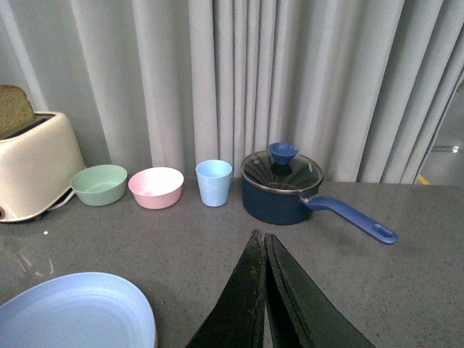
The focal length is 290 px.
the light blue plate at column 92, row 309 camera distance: 390 millimeters
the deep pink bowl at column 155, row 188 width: 114 millimeters
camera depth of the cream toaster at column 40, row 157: 568 millimeters
